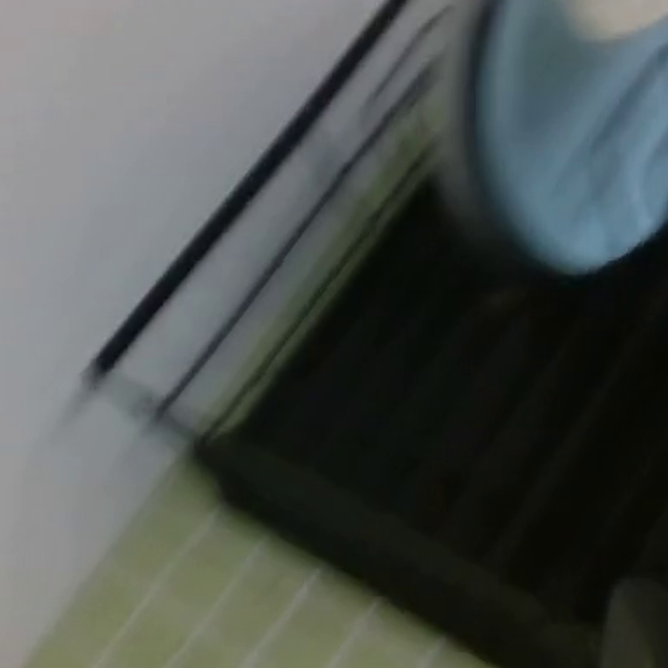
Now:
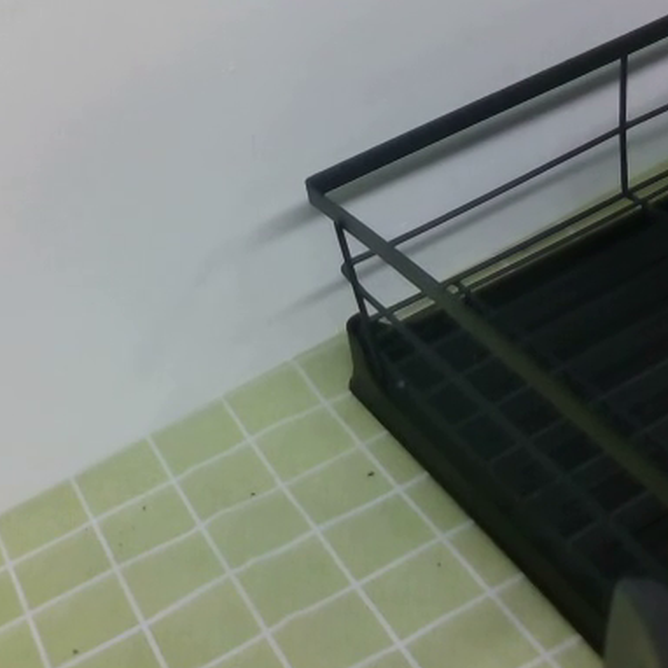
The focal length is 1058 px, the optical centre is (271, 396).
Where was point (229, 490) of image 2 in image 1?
[156, 651]
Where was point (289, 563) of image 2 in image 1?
out of view
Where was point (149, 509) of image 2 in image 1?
out of view
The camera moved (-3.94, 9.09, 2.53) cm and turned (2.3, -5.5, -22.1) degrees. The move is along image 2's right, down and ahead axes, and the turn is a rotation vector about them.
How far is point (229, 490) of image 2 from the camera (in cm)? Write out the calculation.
Match in image 1: (156, 651)
Lens distortion: small
Corrected for the turn = (156, 651) rotated by (-2.3, 5.5, 22.1) degrees = (160, 650)
Shift in y = 650 − 490 = 160 px
Pixels from centre = 650 − 396 = 254 px
Depth = (focal length × move down − pixels from centre × move ahead) / shift = (1058 × 9.09 − 254 × 2.53) / 160 = (9617.22 − 642.62) / 160 = 8974.6 / 160 = 56.1 cm
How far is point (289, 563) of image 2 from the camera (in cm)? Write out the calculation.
Match in image 1: out of view, so can't triangulate
Depth ≈ 52.0 cm
